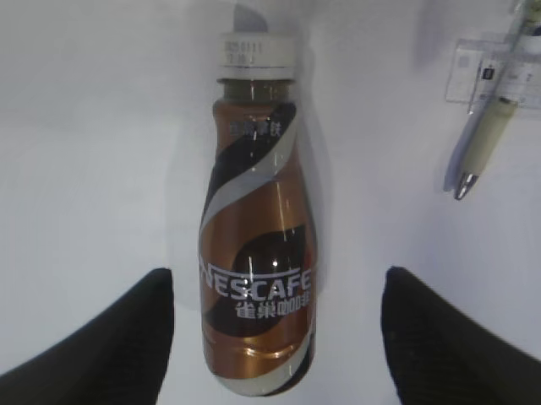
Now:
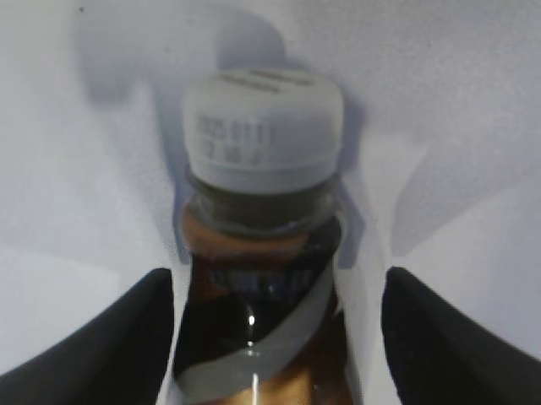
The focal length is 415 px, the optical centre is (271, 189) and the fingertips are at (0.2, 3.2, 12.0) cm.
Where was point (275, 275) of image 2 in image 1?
[262, 122]
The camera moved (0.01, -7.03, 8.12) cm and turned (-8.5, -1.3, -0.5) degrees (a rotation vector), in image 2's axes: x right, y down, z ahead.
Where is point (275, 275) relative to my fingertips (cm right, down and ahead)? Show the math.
Same point in image 1: (262, 122)
Lens distortion: small
Corrected for the turn = (262, 122) rotated by (8.5, 1.3, 0.5) degrees = (272, 57)
Parallax in y = 57 − 275 = -218 px
Pixels from centre = 57 − 189 = -132 px
Depth = (focal length × move down − pixels from centre × move ahead) / parallax = (415 × (-7.03) − (-132) × 8.12) / (-218) = (-2917.45 − (-1071.84)) / (-218) = -1845.61 / (-218) = 8.5 cm
Right of the camera = (x − centre x) × depth / focal length = (275 − 271) × 8.5 / 415 = 0.1 cm
Down from the camera = (y − centre y) × depth / focal length = (275 − 189) × 8.5 / 415 = 1.8 cm
Offset = (right, down, depth) − fingertips = (0.1, 1.8, 8.5) − (0.2, 3.2, 12.0) = (-0.1, -1.4, -3.5) cm
Between the fingers? no
